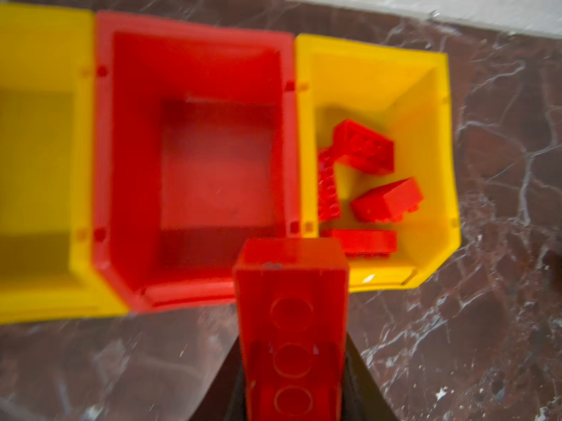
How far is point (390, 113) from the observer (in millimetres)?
236

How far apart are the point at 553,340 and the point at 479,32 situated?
36.1 centimetres

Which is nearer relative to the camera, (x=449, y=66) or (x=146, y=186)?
(x=146, y=186)

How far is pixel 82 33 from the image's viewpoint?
14.4cm

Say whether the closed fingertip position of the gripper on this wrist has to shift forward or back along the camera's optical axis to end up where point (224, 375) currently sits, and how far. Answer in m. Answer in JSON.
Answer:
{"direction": "back", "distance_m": 0.023}

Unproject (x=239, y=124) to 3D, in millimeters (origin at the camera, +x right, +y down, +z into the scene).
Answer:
(-39, -77, 228)

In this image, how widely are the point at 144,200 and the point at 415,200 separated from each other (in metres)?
0.207

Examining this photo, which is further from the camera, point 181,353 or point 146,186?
point 181,353

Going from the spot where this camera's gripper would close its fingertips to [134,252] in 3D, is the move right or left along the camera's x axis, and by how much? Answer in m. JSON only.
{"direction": "left", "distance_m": 0.104}

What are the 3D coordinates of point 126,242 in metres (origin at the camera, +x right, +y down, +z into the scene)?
(-0.098, 0.019, 0.157)

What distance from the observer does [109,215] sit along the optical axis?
14.0 centimetres

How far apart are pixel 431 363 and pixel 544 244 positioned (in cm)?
20.0

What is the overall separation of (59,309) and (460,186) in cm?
38.2

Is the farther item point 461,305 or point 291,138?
point 461,305

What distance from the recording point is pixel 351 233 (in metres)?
0.203

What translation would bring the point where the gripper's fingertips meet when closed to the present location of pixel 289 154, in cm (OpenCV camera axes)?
(0.1, -8.5, 6.2)

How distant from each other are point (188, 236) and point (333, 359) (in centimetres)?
18.3

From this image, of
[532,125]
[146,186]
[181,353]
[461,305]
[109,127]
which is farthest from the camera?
[532,125]

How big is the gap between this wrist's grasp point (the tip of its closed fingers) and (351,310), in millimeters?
164

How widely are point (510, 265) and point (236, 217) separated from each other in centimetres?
31.9

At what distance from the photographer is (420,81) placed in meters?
0.190

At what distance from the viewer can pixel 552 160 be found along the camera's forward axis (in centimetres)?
27.9

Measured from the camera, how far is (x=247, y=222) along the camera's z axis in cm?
22.4

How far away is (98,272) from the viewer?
0.141m

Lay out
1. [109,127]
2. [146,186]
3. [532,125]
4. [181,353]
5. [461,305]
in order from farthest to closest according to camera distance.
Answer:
[532,125]
[461,305]
[181,353]
[146,186]
[109,127]

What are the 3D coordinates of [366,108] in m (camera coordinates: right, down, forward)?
(0.089, -0.099, 0.241)

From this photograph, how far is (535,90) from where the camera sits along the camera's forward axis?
28.0cm
